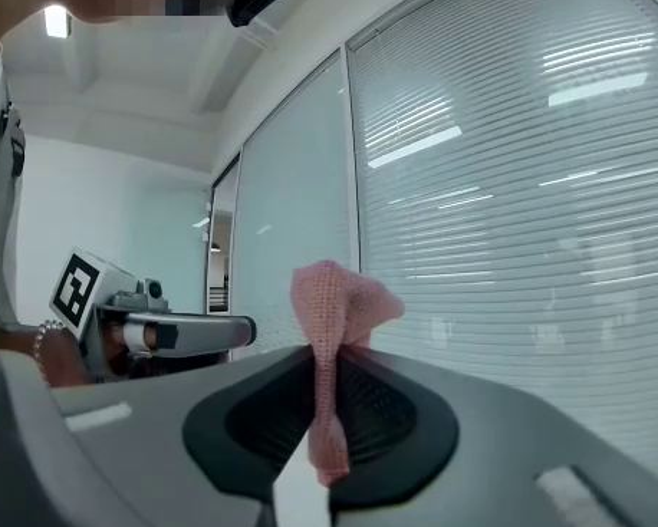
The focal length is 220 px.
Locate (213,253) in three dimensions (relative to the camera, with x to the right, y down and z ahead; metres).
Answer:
(-1.304, -0.096, 2.269)

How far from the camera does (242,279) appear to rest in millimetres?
1312

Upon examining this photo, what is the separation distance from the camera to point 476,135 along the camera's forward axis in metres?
0.421

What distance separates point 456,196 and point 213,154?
288.1 cm

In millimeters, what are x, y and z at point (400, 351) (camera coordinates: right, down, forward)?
(189, 237, 553)

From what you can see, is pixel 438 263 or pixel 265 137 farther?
pixel 265 137

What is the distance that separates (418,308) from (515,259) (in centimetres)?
25.1

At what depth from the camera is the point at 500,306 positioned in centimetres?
38.8

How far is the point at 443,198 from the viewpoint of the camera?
492 millimetres

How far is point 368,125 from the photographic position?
676mm

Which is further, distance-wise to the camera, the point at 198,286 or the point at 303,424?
the point at 198,286

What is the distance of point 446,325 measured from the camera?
1.557ft

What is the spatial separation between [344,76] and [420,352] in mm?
1104

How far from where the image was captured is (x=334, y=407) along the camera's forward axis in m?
0.107

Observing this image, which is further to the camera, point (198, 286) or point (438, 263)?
point (198, 286)

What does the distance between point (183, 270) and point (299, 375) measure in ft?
8.032

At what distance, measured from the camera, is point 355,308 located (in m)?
0.112

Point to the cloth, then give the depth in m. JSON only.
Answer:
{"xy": [331, 303], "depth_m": 0.105}
